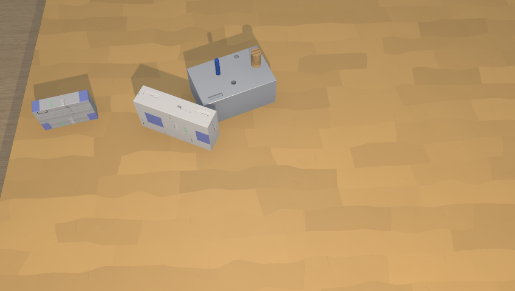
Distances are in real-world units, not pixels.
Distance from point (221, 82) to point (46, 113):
29cm
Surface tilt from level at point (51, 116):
90°
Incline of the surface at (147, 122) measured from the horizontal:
90°
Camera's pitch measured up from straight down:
29°
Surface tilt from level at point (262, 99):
90°
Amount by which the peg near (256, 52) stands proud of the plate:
3cm
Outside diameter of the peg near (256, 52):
2cm
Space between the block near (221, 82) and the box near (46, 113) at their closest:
17cm
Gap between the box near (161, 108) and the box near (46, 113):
8cm
